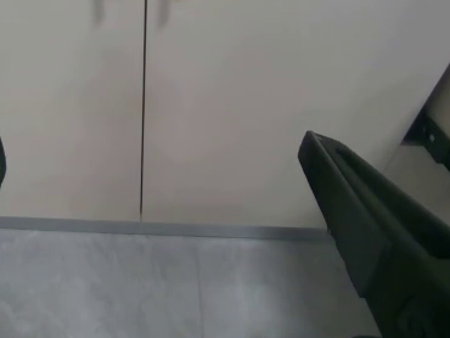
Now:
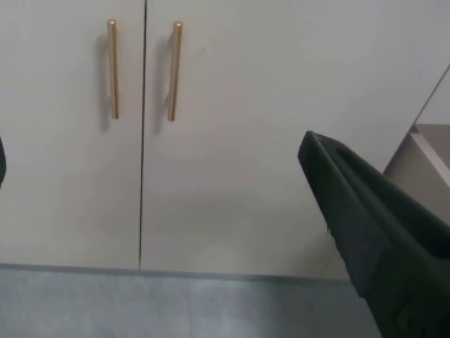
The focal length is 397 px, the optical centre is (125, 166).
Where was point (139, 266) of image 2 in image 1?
[140, 218]
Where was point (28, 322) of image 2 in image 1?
[13, 284]
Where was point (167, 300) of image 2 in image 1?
[172, 261]
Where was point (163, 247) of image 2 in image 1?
[168, 191]
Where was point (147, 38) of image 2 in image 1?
out of view
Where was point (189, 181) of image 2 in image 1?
[200, 98]
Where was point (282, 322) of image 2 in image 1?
[305, 284]
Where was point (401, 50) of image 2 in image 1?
out of view
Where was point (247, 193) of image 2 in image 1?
[270, 115]
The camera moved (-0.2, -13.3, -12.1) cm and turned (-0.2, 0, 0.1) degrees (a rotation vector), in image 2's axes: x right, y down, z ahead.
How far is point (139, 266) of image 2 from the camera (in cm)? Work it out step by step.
Match in image 1: (140, 218)
Lens distortion: small
Without the rotation = (140, 218) rotated by (0.2, 0, -0.1) degrees = (140, 217)
Disparity in y = 217 − 266 = -49 px
Pixels from centre = 217 − 166 = 51 px
Depth = (focal length × move down − pixels from centre × move ahead) / disparity = (397 × (-13.3) − 51 × (-12.1)) / (-49) = (-5280.1 − (-617.1)) / (-49) = -4663 / (-49) = 95.2 cm
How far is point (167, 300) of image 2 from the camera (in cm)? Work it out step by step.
Match in image 1: (172, 261)
Lens distortion: small
Without the rotation = (172, 261) rotated by (0.2, 0, -0.1) degrees = (172, 259)
Disparity in y = 259 − 300 = -41 px
Pixels from centre = 259 − 166 = 93 px
Depth = (focal length × move down − pixels from centre × move ahead) / disparity = (397 × (-13.3) − 93 × (-12.1)) / (-41) = (-5280.1 − (-1125.3)) / (-41) = -4154.8 / (-41) = 101.3 cm
